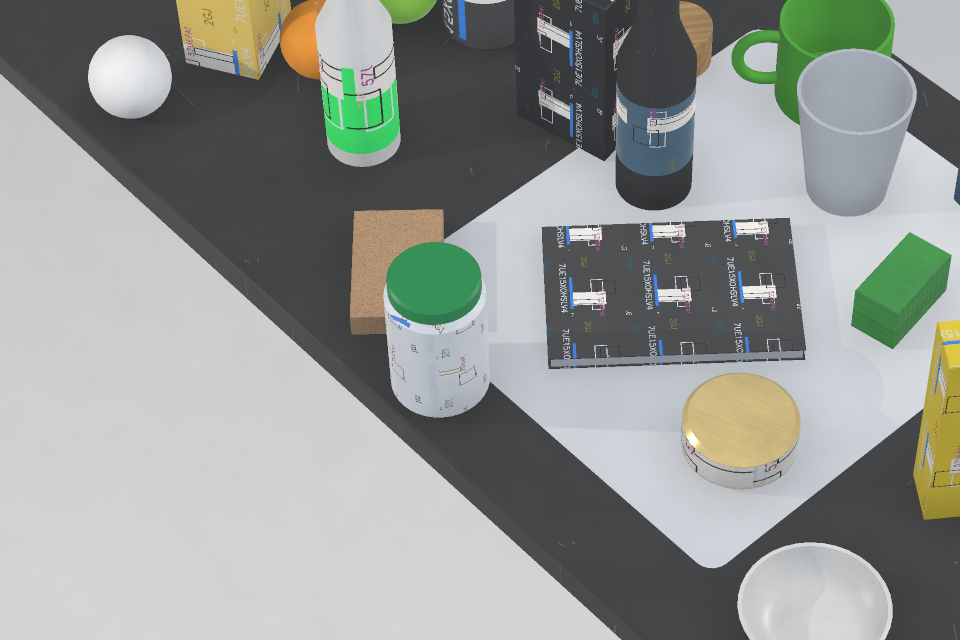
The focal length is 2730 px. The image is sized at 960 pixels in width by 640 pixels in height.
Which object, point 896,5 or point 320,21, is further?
point 896,5

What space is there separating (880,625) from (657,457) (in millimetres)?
215

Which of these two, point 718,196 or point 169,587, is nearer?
point 718,196

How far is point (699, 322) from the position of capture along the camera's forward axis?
2041mm

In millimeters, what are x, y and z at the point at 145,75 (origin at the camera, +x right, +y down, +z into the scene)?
(-265, -194, 2162)

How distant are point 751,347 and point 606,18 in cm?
26.8

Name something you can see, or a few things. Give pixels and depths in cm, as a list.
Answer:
- can (740, 430): 194.8 cm
- jar (437, 329): 192.4 cm

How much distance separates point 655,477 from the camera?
1967 millimetres

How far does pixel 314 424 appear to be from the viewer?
2.965 meters

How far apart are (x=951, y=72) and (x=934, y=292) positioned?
1.273 metres

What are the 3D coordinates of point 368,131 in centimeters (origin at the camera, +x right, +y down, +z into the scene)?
(-8.7, -14.7, 213.7)

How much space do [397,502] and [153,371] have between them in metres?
0.329

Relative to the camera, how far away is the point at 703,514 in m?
1.945

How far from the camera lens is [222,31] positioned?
7.218ft

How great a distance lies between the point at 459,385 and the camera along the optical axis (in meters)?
1.976

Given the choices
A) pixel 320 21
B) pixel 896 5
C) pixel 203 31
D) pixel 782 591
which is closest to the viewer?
pixel 782 591

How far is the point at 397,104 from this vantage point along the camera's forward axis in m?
2.150

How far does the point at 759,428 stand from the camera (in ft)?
6.393
